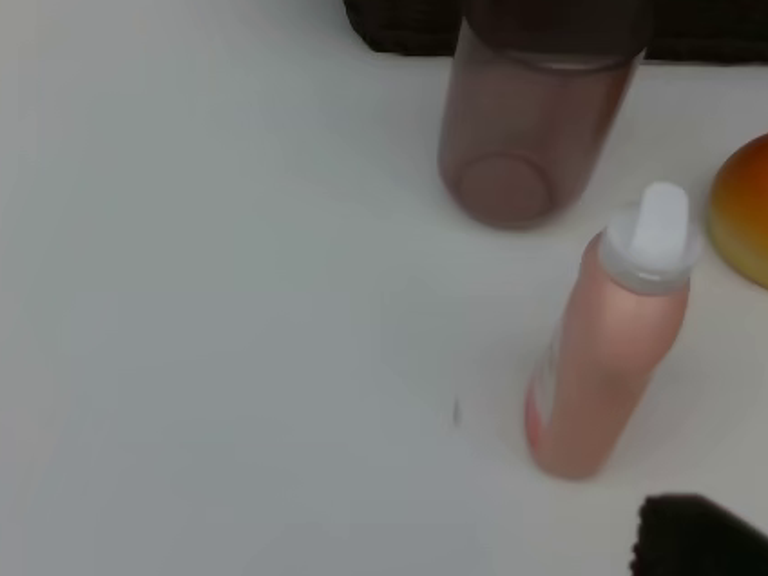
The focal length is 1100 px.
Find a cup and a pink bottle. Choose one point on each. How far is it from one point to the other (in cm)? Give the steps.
Cup: at (556, 28), depth ~ 40.1 cm
Pink bottle: at (618, 330), depth ~ 33.4 cm
Difference across the image ~ 10.5 cm
Depth difference = 40.1 - 33.4 = 6.7 cm
Straight-line distance = sqrt(difference across the image**2 + depth difference**2) = sqrt(10.5**2 + 6.7**2) = 12.5 cm
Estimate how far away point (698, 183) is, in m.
0.484
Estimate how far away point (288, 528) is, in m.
0.393
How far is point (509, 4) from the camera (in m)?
0.408
